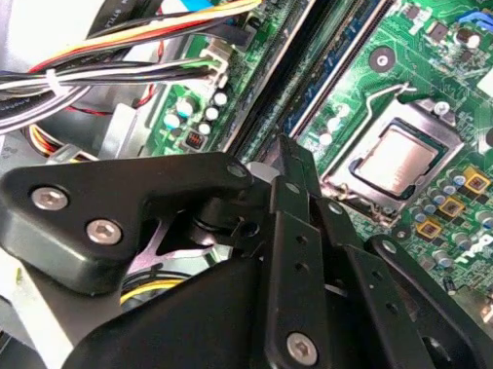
How wide is the processor socket at column 388, row 165 from the gripper's point of view?
(A) 3.7 in (B) 2.5 in
B
Distance of the green motherboard at column 435, row 129 from the lens?
(A) 3.8 in (B) 7.5 in (C) 1.9 in (D) 14.6 in
B
The processor socket at column 388, row 165 — depth?
(A) 3.7 in (B) 7.9 in (C) 1.7 in
B
